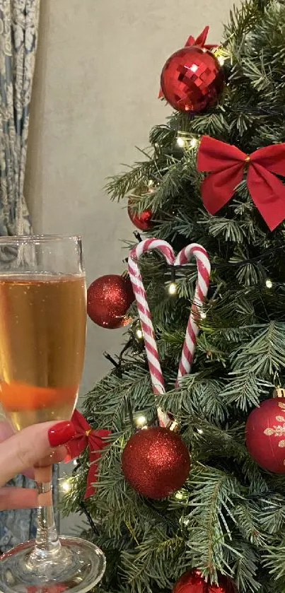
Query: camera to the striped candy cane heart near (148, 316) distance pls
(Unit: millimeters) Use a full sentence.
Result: Seen from the camera, the striped candy cane heart near (148, 316) lies at a depth of 717 millimeters.
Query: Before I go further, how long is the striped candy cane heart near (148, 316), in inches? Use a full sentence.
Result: At its longest, the striped candy cane heart near (148, 316) measures roughly 6.2 inches.
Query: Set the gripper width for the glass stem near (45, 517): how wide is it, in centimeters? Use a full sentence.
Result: The true width of the glass stem near (45, 517) is 1.1 centimeters.
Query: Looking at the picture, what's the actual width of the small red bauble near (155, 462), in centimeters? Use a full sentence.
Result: For the small red bauble near (155, 462), the width is 5.5 centimeters.
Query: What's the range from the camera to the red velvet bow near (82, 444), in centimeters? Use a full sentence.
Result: The distance from the camera to the red velvet bow near (82, 444) is 72.9 centimeters.
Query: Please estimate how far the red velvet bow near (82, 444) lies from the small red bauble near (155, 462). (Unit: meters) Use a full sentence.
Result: As the crow flies, the red velvet bow near (82, 444) to the small red bauble near (155, 462) is 0.132 meters.
